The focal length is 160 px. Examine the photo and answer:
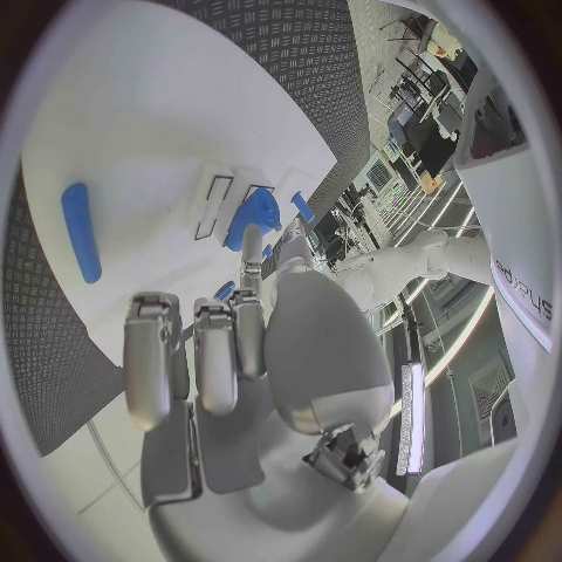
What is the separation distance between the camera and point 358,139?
26.5cm

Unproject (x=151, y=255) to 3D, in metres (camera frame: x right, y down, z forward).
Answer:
(-0.107, -0.017, 0.112)

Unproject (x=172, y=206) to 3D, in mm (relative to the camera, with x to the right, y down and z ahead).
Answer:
(-76, -44, 98)

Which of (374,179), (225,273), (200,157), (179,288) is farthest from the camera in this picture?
(374,179)

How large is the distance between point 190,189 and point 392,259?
1.413 ft

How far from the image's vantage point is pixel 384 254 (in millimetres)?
342

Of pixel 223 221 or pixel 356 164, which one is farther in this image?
pixel 356 164

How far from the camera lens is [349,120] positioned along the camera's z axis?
0.178m

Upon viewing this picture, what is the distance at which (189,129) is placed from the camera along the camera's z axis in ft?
0.221

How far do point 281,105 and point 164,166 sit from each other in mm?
97

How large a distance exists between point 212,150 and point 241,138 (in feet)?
0.081

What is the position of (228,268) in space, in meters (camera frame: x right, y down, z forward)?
(-0.082, -0.017, 0.271)

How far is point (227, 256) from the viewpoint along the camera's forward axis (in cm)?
23.4

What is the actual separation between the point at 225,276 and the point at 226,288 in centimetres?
4.4

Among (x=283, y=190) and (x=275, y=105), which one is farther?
(x=283, y=190)

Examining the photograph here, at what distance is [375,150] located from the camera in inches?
79.17

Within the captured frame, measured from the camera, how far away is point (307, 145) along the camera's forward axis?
0.168m

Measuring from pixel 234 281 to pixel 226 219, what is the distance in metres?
0.219

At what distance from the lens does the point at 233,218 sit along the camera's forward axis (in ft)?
0.485

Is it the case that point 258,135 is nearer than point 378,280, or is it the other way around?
point 258,135

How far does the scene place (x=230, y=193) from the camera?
4.73 inches

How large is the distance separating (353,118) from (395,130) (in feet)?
6.610

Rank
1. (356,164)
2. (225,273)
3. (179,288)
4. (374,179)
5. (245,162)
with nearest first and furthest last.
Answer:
(245,162) → (179,288) → (225,273) → (356,164) → (374,179)
